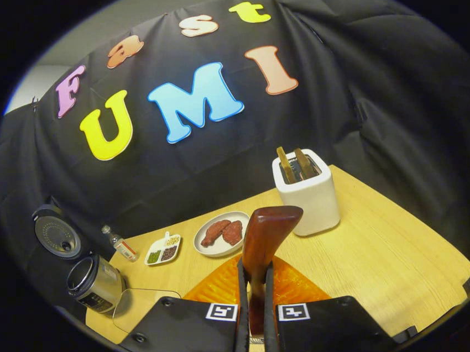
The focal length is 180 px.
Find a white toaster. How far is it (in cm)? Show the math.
Position in the image: (309, 194)
Edge pixels: (280, 197), (333, 179)
Span in pixels = √((333 − 280)² + (197 − 179)²) = 56 px
Actual span ≈ 11.5 cm
Distance from the camera = focal length × actual span ÷ span in pixels = 180 × 11.5 ÷ 56 = 37.0 cm
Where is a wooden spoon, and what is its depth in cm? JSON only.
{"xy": [264, 243], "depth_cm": 9.8}
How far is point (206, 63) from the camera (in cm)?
61.8
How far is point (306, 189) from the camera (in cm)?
34.1
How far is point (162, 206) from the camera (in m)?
0.793
